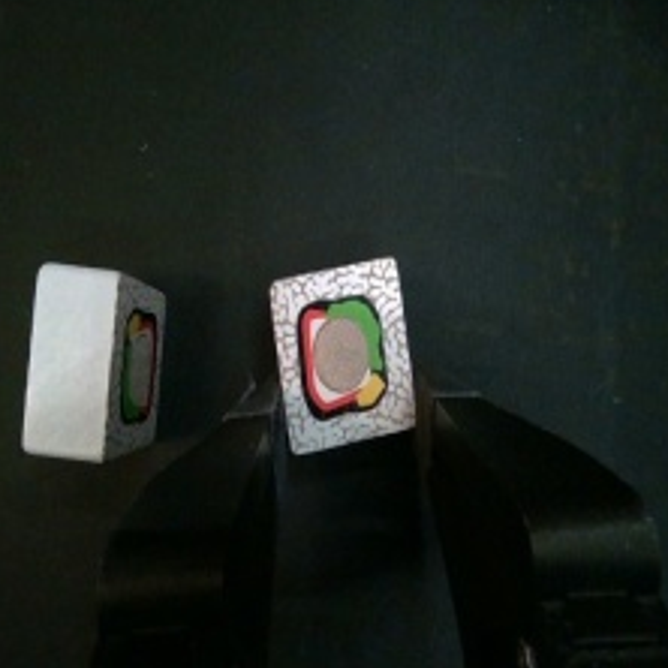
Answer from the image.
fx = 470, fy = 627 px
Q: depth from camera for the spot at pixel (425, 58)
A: Roughly 0.172 meters from the viewpoint.
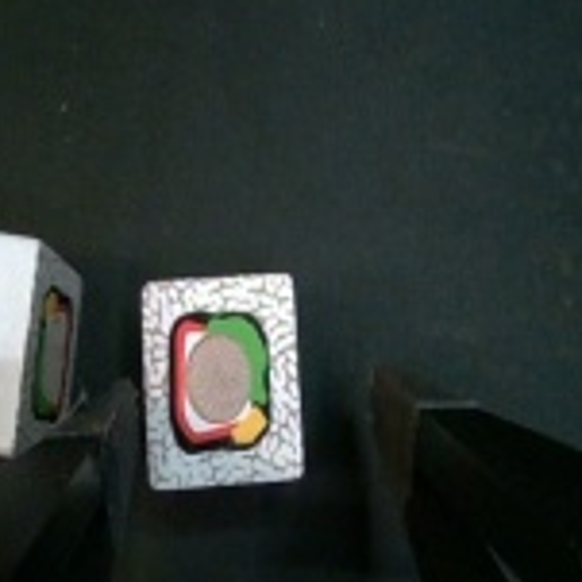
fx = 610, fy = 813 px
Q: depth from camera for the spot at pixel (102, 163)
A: Roughly 0.176 meters from the viewpoint.
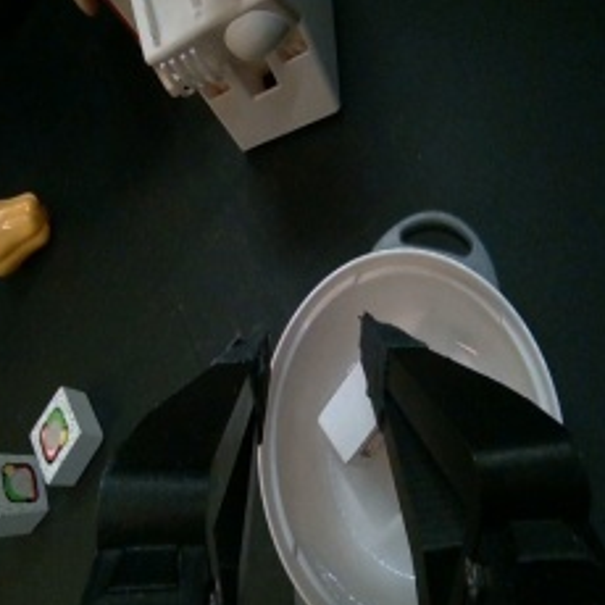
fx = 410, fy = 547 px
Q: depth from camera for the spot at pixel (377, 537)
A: Roughly 0.206 meters from the viewpoint.
